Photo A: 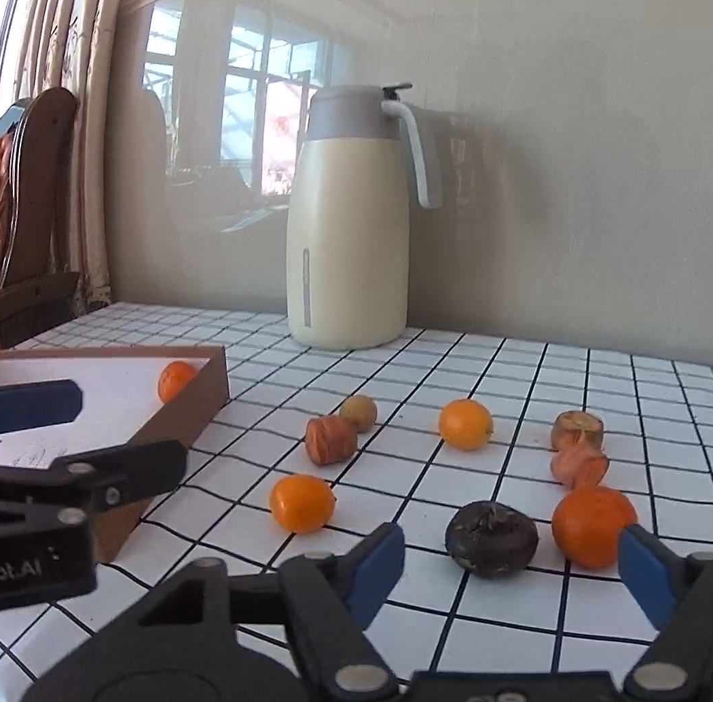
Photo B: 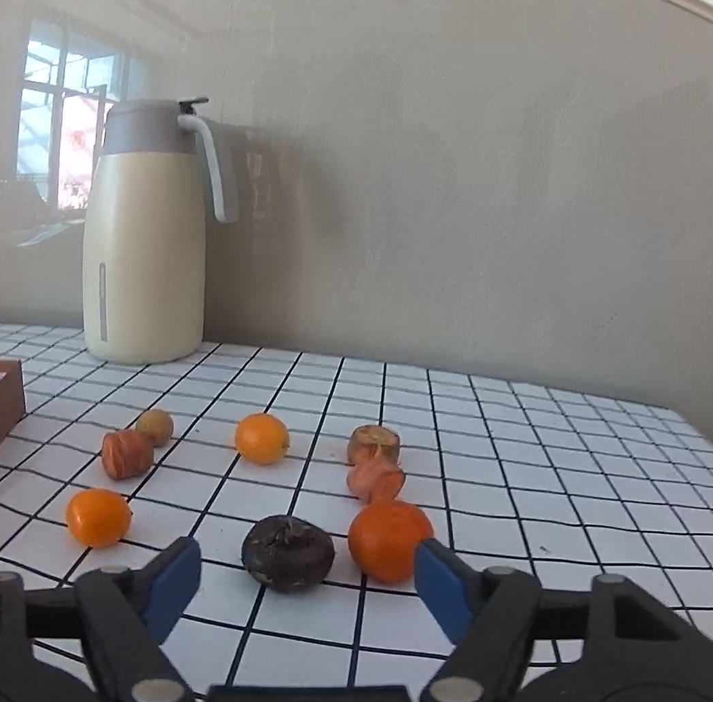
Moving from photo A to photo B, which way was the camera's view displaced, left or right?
right
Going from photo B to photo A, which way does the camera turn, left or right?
left
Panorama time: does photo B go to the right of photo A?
yes
